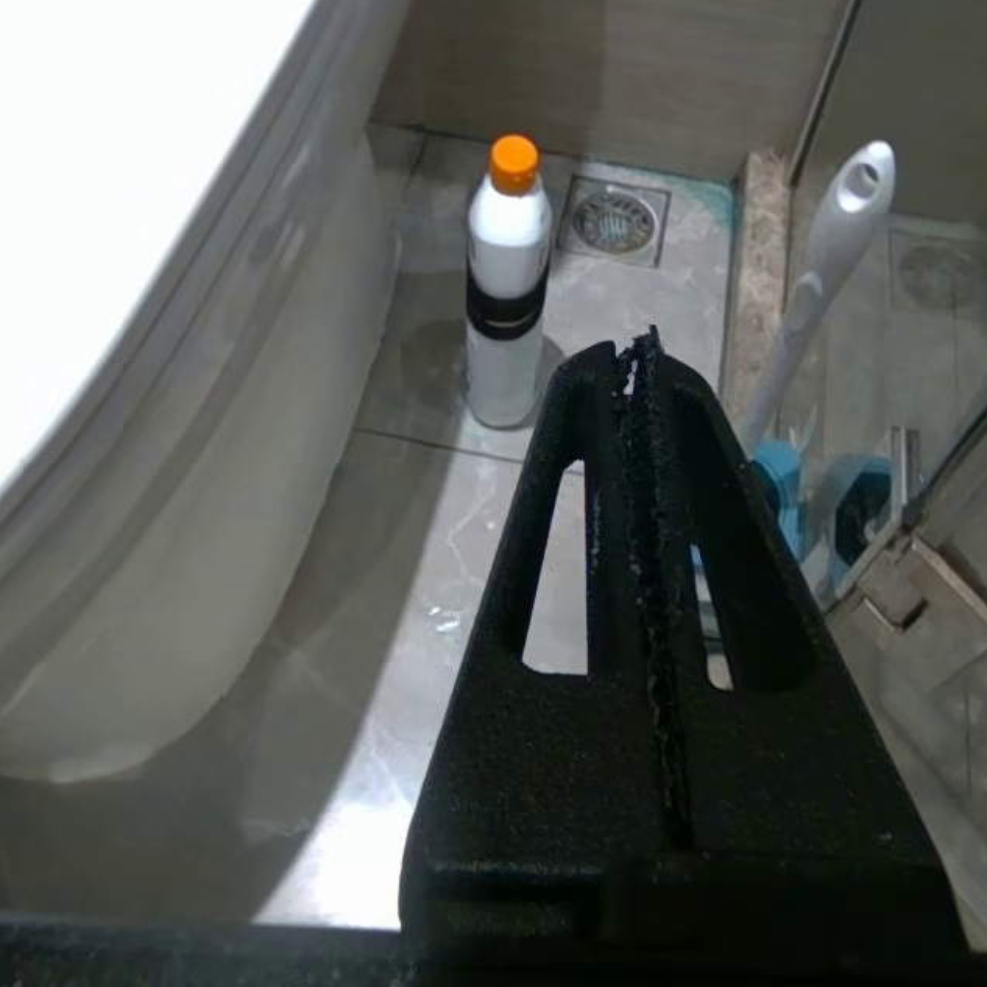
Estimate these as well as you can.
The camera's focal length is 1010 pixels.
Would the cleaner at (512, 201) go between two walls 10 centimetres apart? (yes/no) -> Yes.
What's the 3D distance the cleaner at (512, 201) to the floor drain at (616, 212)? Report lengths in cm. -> 33.9 centimetres.
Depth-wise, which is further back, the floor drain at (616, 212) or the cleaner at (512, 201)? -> The floor drain.
